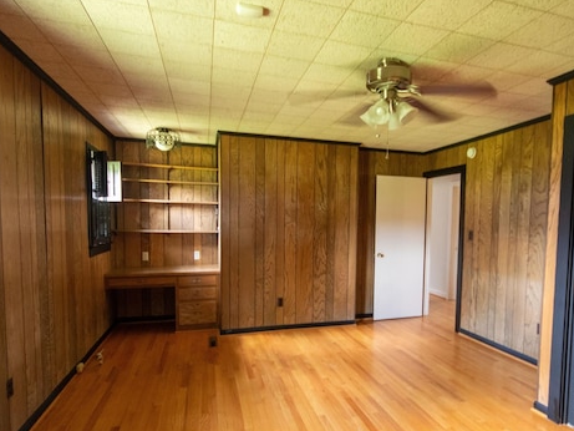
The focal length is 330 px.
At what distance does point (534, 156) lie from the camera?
10.0 feet

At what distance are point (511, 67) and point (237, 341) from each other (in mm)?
3575

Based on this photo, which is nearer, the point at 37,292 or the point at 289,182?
the point at 37,292

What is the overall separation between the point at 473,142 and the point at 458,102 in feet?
4.72

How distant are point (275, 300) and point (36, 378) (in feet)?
7.69

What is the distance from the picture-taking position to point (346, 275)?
14.1 ft

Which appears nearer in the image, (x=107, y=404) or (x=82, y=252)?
(x=107, y=404)

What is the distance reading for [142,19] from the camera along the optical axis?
1787 mm

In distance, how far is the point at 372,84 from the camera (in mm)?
2077

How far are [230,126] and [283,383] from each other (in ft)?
8.81

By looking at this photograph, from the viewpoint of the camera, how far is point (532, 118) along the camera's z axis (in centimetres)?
302

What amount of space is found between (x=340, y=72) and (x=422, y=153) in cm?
296

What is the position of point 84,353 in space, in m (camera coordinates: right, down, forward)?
(-1.89, 1.30, 3.26)

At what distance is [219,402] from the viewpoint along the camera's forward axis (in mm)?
2491

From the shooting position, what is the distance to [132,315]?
179 inches

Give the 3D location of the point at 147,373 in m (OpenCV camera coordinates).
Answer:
(-1.23, 1.42, 3.03)

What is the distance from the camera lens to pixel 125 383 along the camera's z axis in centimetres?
286

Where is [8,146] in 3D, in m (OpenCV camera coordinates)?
(-1.59, -0.39, 2.11)

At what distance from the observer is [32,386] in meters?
2.31

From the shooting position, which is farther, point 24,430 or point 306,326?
point 306,326

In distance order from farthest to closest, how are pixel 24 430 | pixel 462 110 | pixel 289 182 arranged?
1. pixel 289 182
2. pixel 462 110
3. pixel 24 430

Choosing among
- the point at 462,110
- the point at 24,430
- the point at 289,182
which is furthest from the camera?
the point at 289,182

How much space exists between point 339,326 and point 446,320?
64.4 inches
